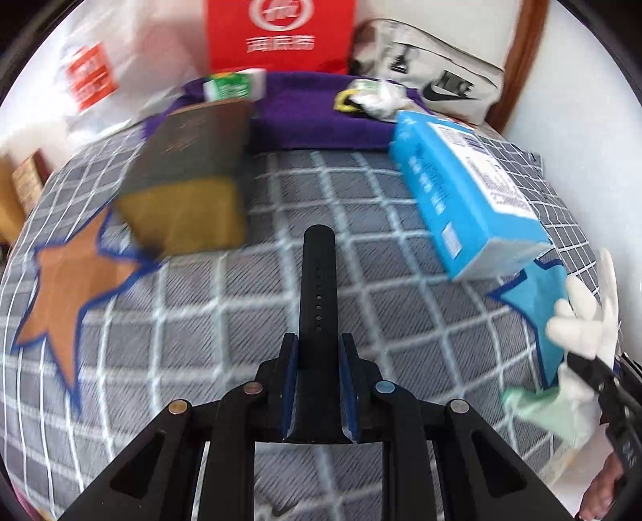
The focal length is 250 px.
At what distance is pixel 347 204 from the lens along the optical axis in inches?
7.31

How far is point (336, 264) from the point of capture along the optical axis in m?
0.157

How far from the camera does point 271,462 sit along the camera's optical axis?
3.77 inches

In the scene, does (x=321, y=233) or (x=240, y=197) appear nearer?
(x=240, y=197)

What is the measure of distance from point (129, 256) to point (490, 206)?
9.85 inches

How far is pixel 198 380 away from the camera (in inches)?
4.37

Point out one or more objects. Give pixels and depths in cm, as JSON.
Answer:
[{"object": "dark box", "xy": [189, 176], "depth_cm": 10.2}, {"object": "checked bedcover", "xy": [225, 320], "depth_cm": 13.0}, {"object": "blue tissue pack", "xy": [462, 191], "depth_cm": 13.2}, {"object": "black strap", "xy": [318, 295], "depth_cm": 13.6}]

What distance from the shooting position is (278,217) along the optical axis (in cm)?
17.2

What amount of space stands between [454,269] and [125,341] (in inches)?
8.70

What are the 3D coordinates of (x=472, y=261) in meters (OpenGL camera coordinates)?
(0.099, 0.011, -0.136)

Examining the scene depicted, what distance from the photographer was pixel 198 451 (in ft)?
0.191

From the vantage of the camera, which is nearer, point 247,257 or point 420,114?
point 247,257

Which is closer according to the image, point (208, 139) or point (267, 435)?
point (267, 435)

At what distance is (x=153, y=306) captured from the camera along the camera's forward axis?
0.129 m

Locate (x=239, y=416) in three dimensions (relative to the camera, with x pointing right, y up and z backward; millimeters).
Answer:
(-23, -41, -62)

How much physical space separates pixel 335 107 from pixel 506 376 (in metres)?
0.353

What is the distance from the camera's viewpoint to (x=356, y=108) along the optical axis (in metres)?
0.240

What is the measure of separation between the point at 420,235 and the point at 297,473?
0.179 m
